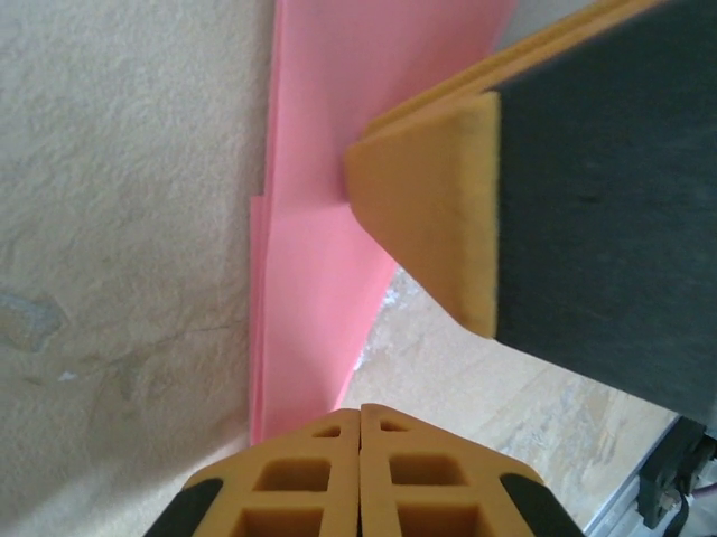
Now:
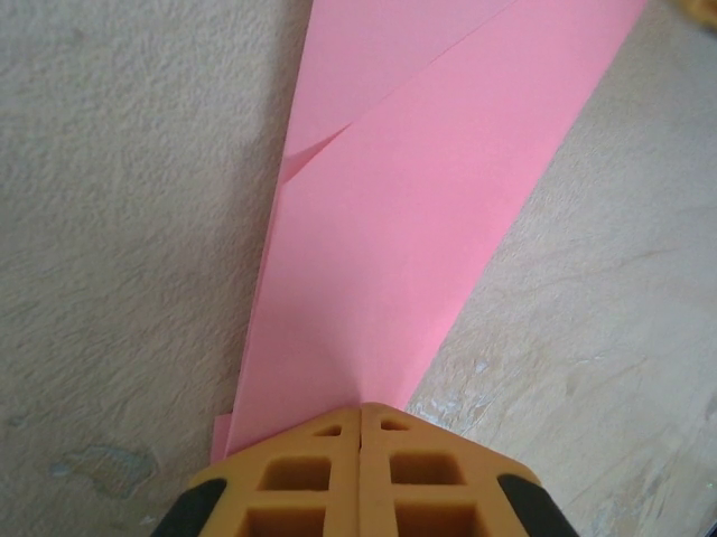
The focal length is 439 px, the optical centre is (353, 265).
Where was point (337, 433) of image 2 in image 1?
on the gripper
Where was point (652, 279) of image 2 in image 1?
hidden
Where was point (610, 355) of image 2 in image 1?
hidden
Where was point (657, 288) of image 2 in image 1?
hidden
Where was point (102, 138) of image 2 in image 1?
out of view
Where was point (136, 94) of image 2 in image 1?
out of view
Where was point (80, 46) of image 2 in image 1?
out of view
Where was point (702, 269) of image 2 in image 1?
hidden
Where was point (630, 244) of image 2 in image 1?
hidden
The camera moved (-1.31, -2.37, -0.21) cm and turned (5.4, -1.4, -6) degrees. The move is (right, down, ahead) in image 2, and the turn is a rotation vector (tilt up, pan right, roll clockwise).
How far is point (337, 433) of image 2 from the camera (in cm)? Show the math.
Match in image 1: it moves with the camera, so can't triangulate
Depth by eye: about 8.1 cm
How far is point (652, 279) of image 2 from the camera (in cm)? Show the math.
Match in image 1: hidden, so can't triangulate
Depth by eye: about 15.0 cm
